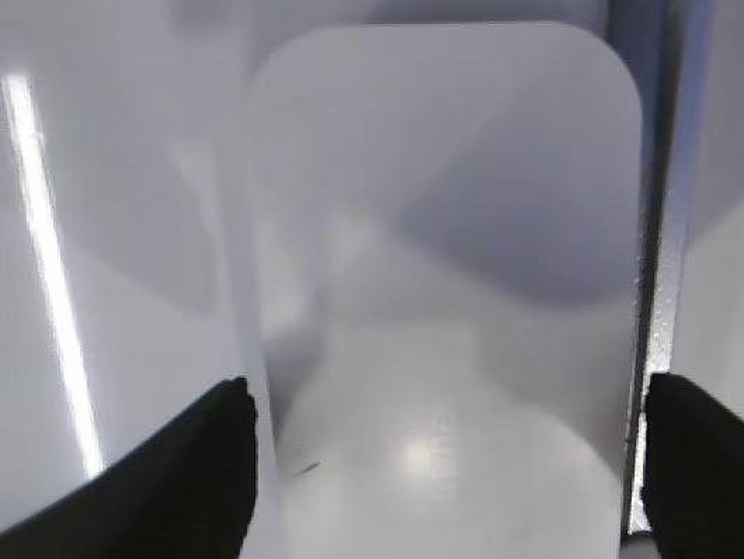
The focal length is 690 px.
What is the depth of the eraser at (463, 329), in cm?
12.1
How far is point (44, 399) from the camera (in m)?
0.166
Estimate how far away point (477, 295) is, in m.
0.118
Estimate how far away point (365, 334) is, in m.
0.120
